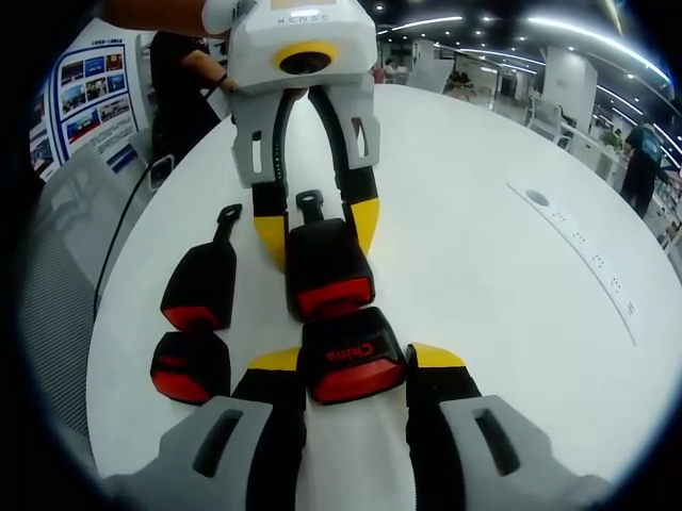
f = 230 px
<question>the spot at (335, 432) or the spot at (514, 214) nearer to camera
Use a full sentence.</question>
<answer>For the spot at (335, 432) versus the spot at (514, 214), closer to the camera is the spot at (335, 432).</answer>
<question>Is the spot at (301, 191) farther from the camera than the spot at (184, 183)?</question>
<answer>no</answer>
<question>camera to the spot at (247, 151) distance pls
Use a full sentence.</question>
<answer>Measured from the camera, the spot at (247, 151) is 12.1 centimetres away.</answer>
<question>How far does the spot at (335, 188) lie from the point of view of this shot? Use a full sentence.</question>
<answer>The depth of the spot at (335, 188) is 25.0 centimetres.</answer>
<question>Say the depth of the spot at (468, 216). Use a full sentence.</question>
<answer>The distance from the camera to the spot at (468, 216) is 20.7 centimetres.</answer>
